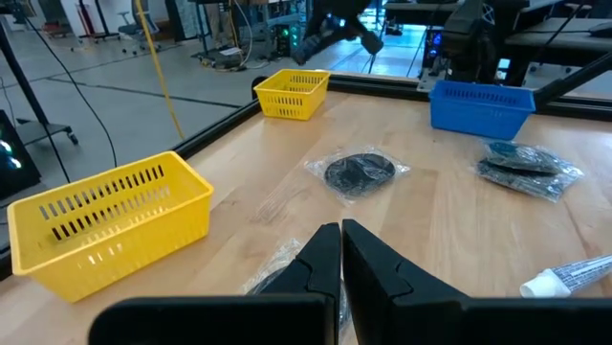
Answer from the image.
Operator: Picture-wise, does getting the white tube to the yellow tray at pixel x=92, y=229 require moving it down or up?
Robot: Up.
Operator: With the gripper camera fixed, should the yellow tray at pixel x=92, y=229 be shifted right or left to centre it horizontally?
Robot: Right.
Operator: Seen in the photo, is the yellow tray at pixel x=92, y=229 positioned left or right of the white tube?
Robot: Left.
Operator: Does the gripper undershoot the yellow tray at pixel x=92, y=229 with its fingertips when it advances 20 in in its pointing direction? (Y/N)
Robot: N.
